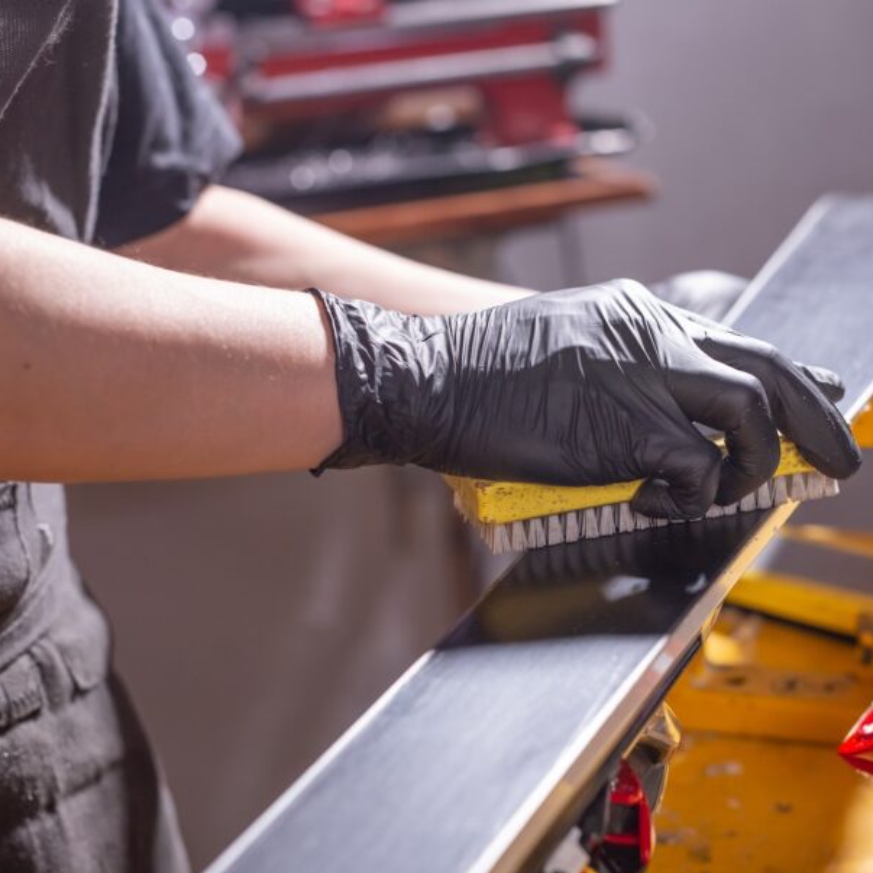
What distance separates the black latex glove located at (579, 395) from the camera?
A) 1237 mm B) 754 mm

B) 754 mm

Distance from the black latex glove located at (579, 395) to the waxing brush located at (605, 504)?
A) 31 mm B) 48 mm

B) 48 mm

